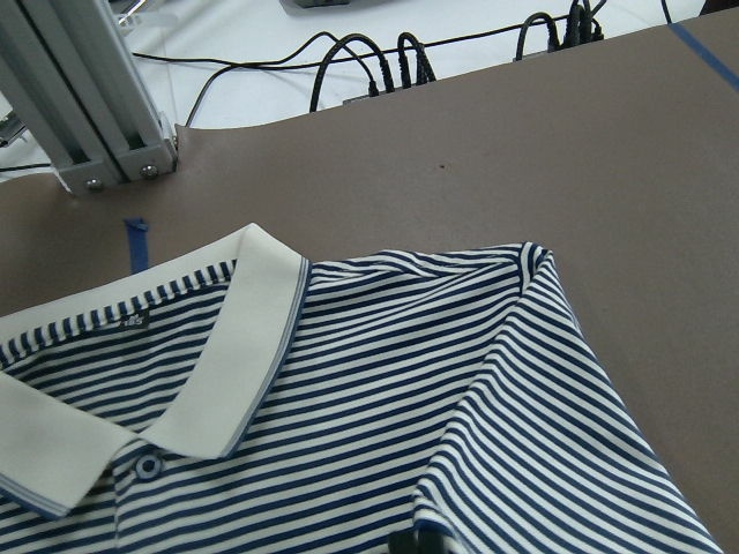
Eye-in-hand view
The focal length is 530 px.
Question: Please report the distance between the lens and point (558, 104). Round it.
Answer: 36 cm

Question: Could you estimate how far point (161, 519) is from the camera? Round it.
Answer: 22 cm

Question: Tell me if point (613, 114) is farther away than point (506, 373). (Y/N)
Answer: Y

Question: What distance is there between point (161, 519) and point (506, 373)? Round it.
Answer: 16 cm

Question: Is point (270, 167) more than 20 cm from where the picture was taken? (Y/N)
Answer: Y

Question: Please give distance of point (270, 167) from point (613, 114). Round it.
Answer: 23 cm

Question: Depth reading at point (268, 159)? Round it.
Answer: 34 cm

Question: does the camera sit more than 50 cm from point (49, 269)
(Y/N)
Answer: N

